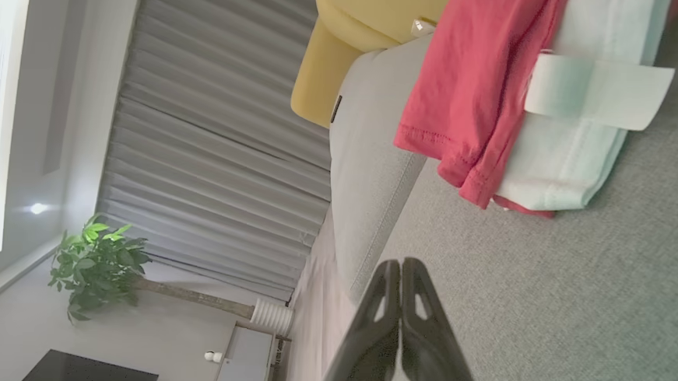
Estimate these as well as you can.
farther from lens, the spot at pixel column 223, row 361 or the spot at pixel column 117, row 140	The spot at pixel column 117, row 140
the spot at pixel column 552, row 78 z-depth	0.17 metres
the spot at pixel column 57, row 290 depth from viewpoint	3.44 metres
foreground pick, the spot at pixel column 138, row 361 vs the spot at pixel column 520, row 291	The spot at pixel column 520, row 291
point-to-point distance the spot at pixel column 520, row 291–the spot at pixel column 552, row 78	0.10 metres
